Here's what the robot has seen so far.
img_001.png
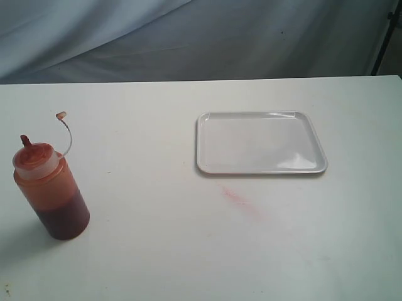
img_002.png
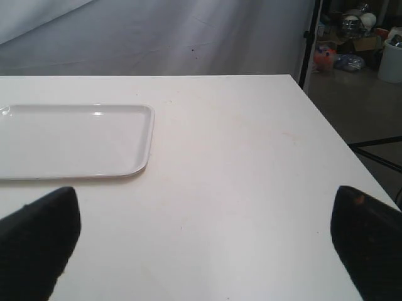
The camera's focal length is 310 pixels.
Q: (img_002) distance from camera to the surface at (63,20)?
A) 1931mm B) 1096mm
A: B
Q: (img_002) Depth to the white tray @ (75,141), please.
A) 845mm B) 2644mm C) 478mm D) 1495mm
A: C
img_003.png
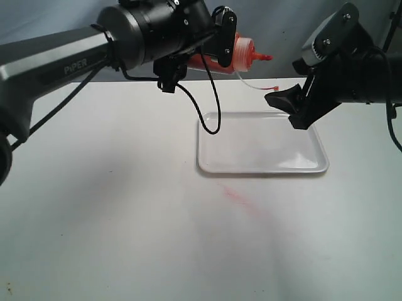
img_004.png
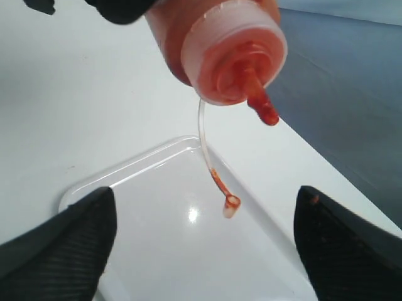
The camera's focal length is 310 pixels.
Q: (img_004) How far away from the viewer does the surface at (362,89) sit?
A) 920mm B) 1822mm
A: A
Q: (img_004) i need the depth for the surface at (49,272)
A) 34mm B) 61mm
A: B
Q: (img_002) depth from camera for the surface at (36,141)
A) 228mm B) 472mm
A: B
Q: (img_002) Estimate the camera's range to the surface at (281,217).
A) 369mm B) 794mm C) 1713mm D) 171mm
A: A
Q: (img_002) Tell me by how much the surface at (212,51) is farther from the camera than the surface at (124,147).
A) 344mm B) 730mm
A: B
